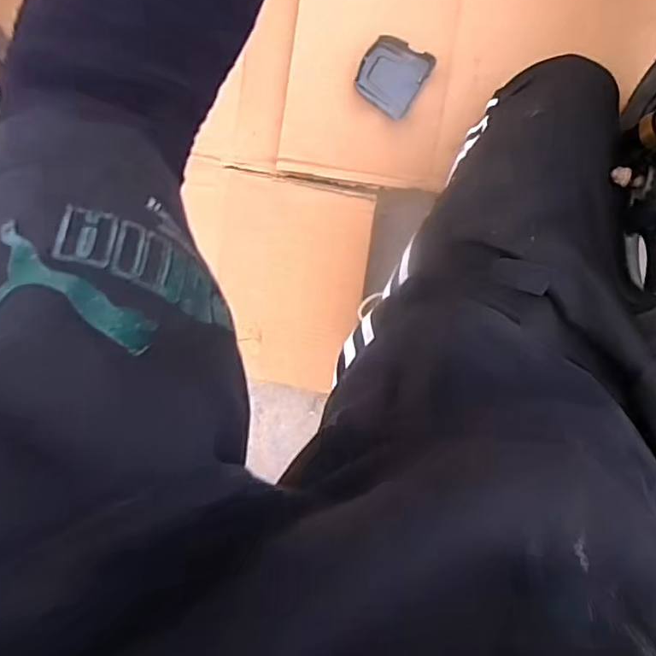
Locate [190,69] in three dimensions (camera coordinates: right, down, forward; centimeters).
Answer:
(-5.7, -11.0, 24.3)

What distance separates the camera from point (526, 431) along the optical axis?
0.48 meters

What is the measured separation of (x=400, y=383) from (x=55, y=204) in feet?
0.96

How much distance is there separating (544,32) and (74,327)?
2.224 feet

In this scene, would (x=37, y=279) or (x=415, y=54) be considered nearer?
(x=37, y=279)

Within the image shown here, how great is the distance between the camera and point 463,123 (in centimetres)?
70.2

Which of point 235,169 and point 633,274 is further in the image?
point 235,169

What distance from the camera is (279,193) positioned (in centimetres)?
77.0

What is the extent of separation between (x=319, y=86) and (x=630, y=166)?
37.7 centimetres

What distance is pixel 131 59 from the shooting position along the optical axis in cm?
22.0

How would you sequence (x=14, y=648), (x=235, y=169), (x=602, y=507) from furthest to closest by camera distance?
(x=235, y=169)
(x=602, y=507)
(x=14, y=648)

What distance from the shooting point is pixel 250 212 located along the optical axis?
0.79m

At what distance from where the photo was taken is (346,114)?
2.303 feet

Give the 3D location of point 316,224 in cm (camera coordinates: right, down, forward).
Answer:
(-1.3, -14.1, 77.8)

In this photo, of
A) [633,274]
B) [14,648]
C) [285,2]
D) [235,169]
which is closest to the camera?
[14,648]

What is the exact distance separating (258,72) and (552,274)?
458mm

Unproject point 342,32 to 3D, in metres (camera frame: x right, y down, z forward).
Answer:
(0.016, -0.363, 0.671)

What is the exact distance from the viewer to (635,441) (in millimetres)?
482

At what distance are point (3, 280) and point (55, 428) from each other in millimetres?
50

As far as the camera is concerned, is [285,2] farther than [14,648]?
Yes

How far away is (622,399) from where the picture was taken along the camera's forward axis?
49.2 cm

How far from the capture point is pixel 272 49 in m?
0.71

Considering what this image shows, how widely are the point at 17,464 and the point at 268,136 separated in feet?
2.13
